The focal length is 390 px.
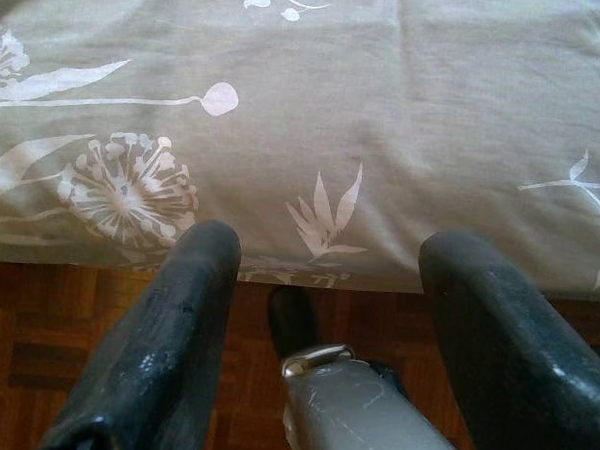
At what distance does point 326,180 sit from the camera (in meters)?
0.24

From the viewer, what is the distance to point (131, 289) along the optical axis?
681 mm

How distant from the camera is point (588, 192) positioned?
22.9 centimetres

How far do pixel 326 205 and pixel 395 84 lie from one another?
8.3 cm

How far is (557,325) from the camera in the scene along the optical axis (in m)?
0.06

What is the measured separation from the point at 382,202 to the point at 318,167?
4.5 cm

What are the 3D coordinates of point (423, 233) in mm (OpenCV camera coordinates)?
(77, 5, 243)

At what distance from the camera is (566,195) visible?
22.9cm

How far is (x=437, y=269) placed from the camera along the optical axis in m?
0.09

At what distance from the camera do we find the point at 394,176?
23.4 centimetres

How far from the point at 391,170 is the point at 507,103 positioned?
79 mm

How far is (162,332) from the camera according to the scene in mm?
59

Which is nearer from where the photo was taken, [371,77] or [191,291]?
[191,291]

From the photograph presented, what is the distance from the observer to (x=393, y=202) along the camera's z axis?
237 millimetres

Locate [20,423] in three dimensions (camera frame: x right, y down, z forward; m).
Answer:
(-0.491, 0.350, 0.687)

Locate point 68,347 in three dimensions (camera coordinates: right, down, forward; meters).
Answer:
(-0.406, 0.216, 0.685)

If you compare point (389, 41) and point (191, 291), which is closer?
point (191, 291)

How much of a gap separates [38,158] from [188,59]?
4.30 inches

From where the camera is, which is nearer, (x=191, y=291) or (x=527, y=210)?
(x=191, y=291)

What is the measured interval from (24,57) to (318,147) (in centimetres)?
18.4
